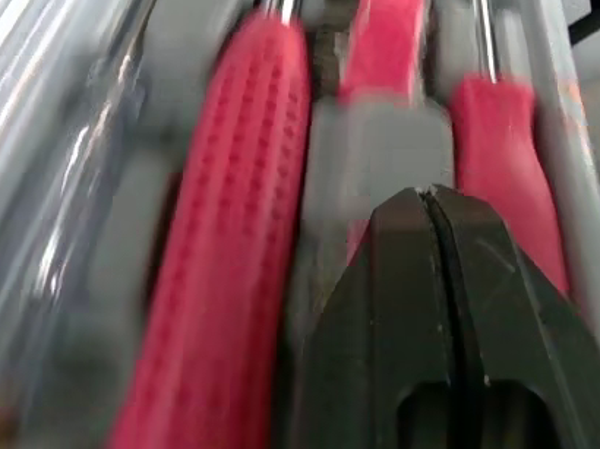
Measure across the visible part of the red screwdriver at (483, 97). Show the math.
Physical size ≈ 1.9 cm
Opposite edges: (449, 104), (530, 89)
Apparent size = √((530 − 449)² + (104 − 89)²) = 82 px
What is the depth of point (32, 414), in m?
0.08
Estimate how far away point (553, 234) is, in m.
0.11
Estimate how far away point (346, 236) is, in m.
0.10
